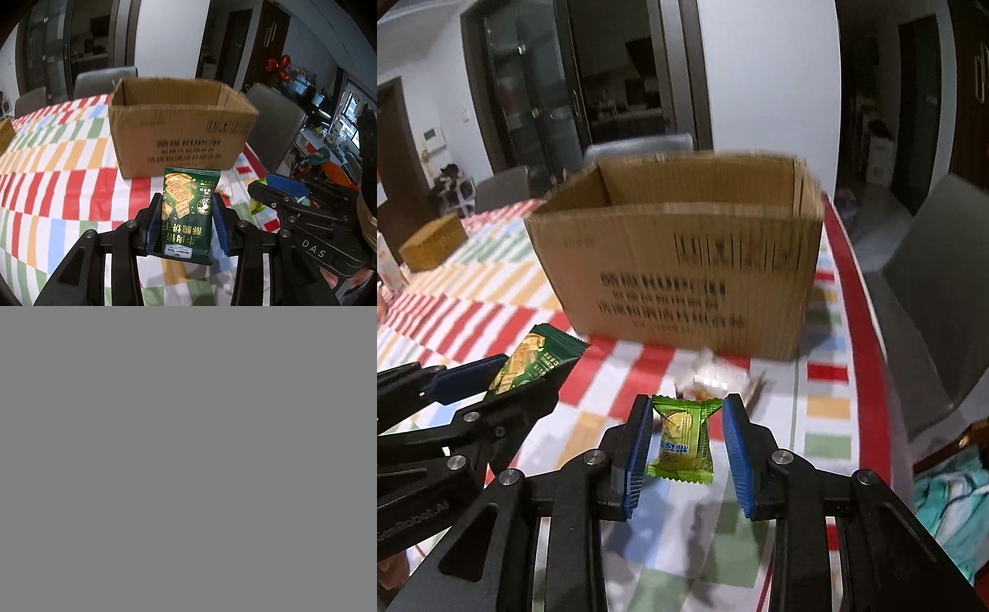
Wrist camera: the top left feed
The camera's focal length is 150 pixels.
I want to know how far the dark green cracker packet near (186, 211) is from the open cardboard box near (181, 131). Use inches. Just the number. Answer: 4.9
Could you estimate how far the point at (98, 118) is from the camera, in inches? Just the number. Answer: 15.6
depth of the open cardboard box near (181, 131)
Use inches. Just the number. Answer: 8.0
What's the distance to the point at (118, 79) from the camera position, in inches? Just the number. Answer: 23.6
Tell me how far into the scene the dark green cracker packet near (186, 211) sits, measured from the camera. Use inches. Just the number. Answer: 4.3
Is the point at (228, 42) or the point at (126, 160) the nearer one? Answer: point at (126, 160)
